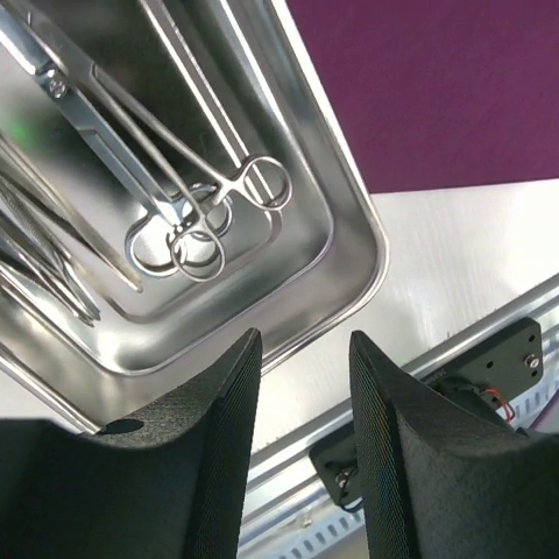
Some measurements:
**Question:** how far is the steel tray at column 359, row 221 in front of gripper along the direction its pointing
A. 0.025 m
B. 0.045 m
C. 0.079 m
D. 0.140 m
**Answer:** C

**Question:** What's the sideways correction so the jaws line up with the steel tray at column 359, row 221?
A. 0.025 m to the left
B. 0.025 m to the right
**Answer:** B

